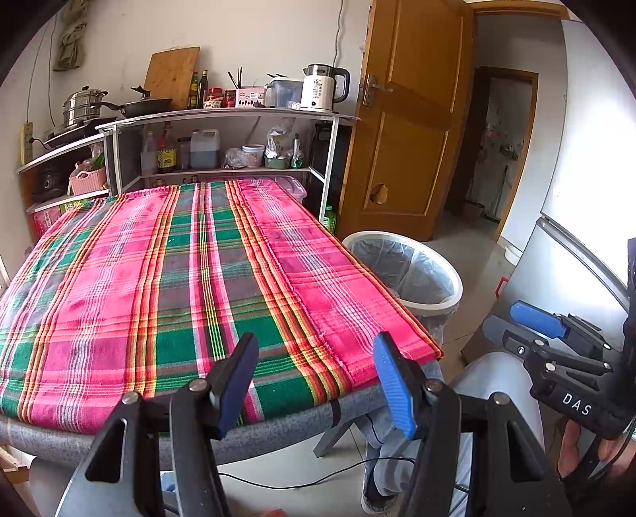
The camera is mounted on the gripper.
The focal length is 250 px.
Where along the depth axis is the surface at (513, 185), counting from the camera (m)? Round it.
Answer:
roughly 1.73 meters
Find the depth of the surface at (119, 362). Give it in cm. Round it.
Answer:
roughly 15 centimeters
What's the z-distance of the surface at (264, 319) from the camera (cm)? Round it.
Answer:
roughly 22 centimeters
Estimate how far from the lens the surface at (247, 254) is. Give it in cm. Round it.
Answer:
roughly 31 centimeters
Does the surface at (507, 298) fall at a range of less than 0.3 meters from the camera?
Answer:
no
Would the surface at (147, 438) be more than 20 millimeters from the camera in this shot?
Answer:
yes
